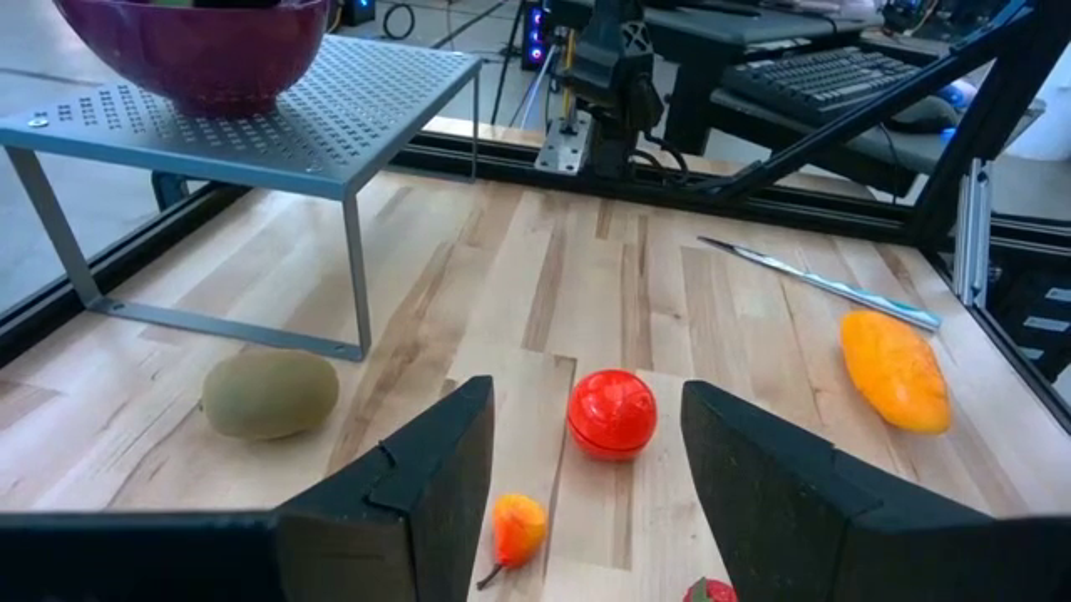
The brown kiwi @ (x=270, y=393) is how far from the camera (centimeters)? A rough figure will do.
29 centimeters.
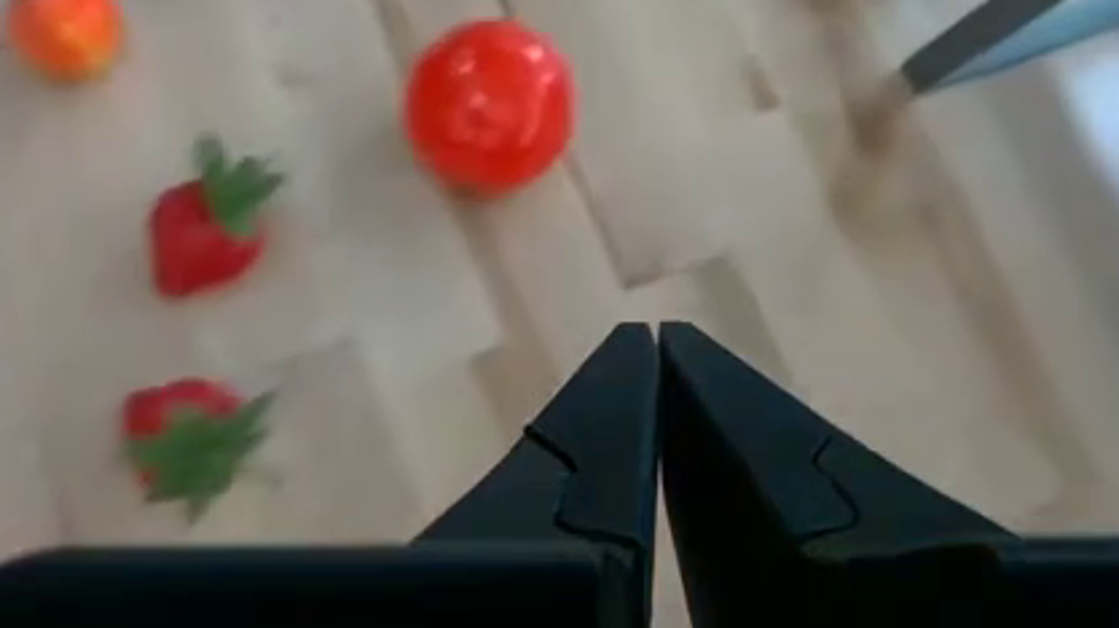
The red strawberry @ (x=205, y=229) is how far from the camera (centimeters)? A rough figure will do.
24 centimeters.
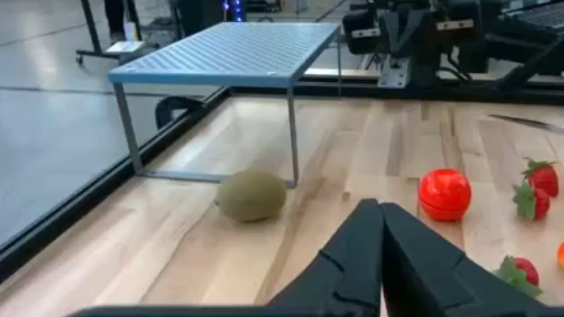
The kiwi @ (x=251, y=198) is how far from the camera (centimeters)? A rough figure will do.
39 centimeters.
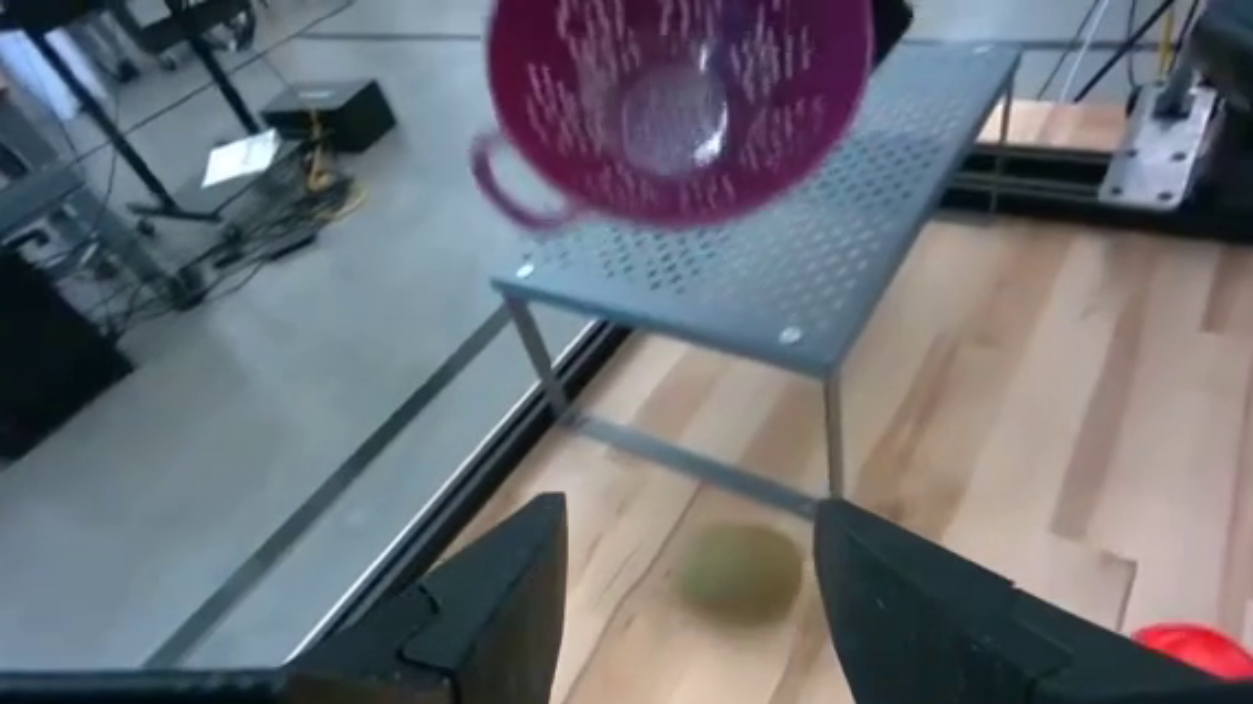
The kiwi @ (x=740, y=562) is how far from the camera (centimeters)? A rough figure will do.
36 centimeters.
